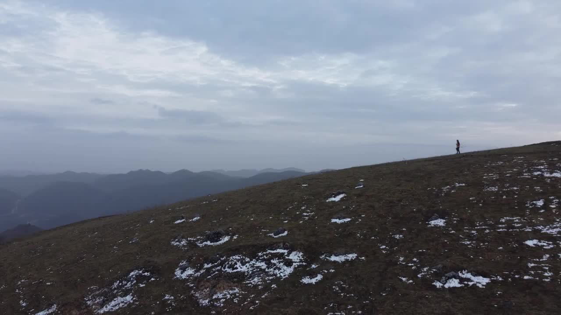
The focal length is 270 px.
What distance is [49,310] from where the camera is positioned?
24.1 m

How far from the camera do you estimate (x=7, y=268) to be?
36688 millimetres

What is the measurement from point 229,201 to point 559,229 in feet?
130

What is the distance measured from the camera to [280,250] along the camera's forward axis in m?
26.1

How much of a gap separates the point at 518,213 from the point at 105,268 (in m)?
42.3

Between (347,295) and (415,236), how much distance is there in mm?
9646

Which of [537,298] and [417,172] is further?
[417,172]

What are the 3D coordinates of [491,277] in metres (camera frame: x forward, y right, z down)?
(17.80, 14.03, 7.98)

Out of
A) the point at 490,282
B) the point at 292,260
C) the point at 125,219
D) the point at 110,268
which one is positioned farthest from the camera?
the point at 125,219

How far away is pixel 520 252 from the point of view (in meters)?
19.6

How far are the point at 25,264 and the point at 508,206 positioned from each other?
5905cm

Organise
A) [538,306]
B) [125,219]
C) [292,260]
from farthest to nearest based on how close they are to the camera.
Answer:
1. [125,219]
2. [292,260]
3. [538,306]

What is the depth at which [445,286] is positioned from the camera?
58.6 feet

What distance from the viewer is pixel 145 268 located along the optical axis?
27266 millimetres

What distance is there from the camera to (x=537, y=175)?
31375 millimetres

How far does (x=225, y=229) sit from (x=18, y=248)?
42.1 m

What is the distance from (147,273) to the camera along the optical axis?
2666cm

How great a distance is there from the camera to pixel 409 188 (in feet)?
117

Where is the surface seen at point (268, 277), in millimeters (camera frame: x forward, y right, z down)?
(22953, -1035, 10334)

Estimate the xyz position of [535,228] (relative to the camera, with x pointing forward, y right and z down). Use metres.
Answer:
(21.88, 20.86, 5.79)

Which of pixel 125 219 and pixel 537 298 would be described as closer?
pixel 537 298

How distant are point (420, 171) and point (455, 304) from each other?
30.1m

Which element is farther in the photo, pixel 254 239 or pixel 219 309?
pixel 254 239
